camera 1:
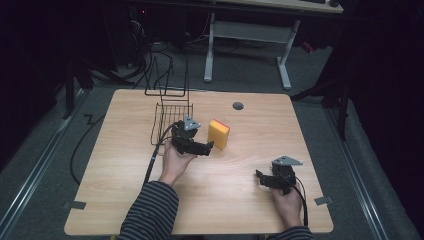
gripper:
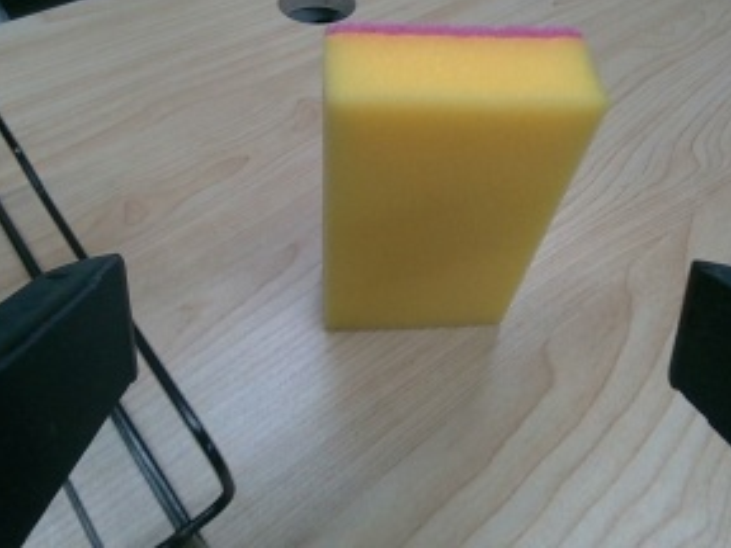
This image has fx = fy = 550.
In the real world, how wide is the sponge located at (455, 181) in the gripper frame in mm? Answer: 66 millimetres
